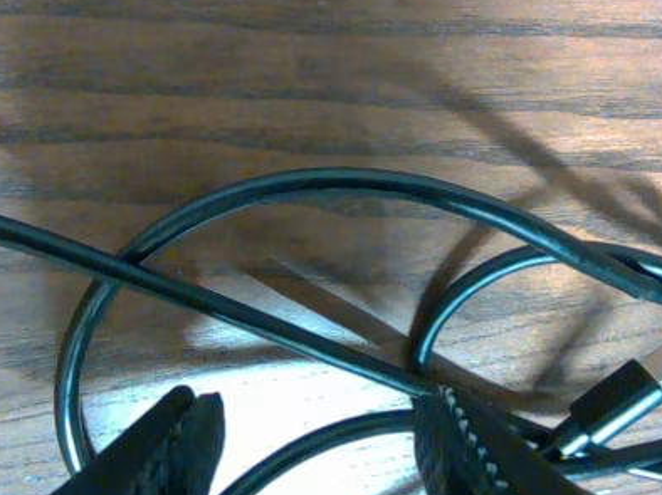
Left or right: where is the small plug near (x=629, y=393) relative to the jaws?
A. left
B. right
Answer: B. right
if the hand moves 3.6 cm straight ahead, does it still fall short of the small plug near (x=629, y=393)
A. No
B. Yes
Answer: A. No
